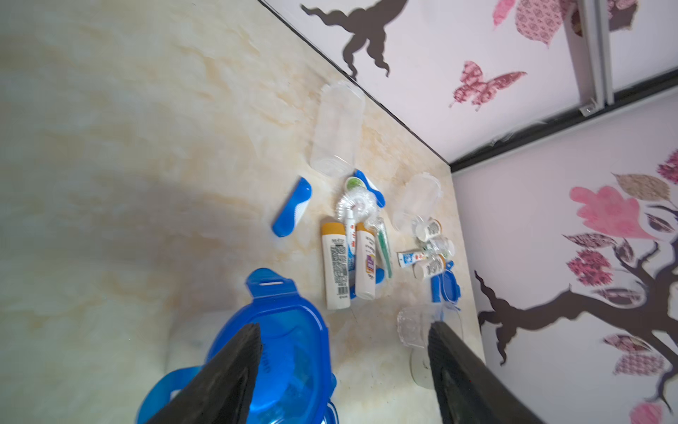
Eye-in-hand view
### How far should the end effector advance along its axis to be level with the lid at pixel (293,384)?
roughly 0.021 metres

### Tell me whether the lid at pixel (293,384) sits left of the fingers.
yes

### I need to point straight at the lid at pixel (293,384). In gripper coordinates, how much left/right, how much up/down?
left by 0.030 metres, down by 0.071 metres

